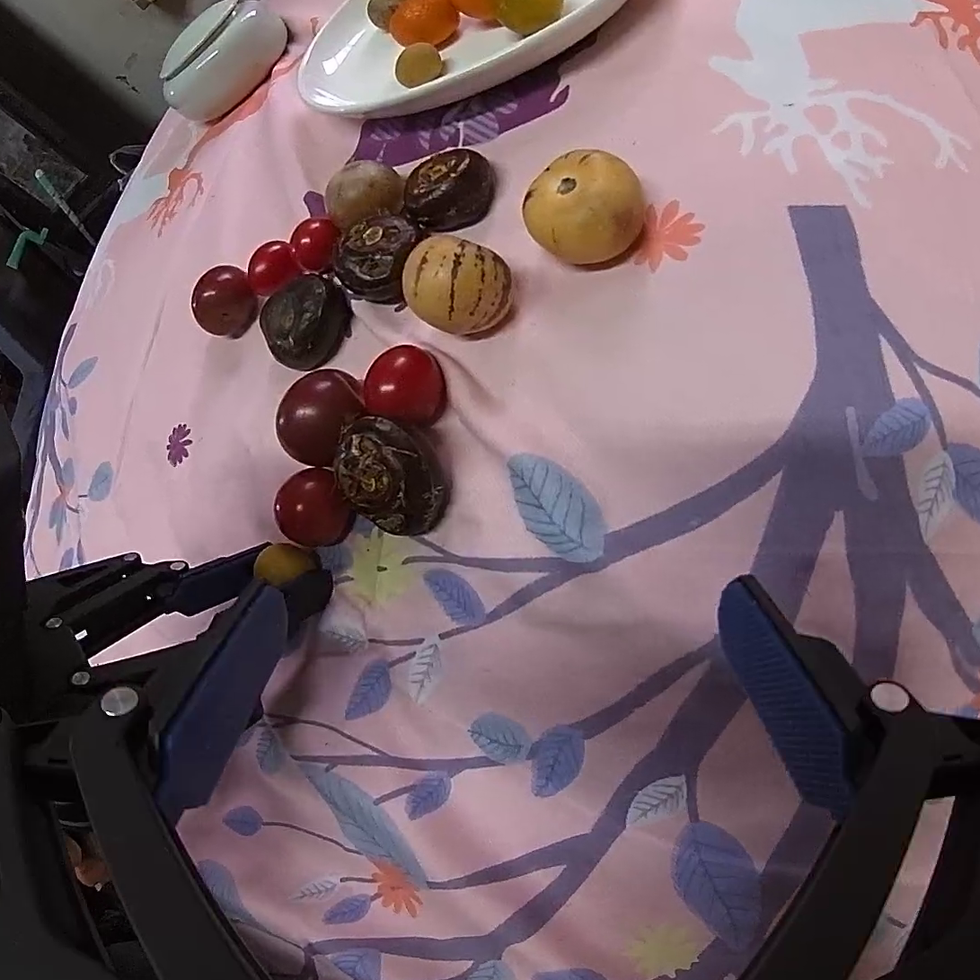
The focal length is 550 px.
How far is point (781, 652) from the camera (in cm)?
8.3
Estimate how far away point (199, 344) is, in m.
0.311
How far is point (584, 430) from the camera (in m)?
0.188
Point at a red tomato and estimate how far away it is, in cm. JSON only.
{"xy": [405, 389], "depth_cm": 20.1}
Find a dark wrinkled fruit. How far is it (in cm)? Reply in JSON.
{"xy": [390, 478], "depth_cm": 18.5}
